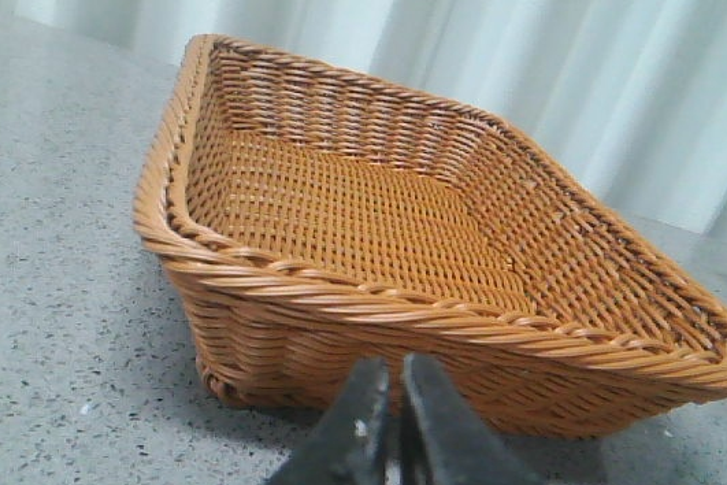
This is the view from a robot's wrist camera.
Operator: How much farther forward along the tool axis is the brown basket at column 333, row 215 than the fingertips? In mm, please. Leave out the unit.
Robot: 262
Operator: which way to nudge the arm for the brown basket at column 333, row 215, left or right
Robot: left
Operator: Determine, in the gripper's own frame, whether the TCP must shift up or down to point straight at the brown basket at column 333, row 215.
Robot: down
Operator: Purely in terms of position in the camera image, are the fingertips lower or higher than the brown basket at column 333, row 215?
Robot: lower
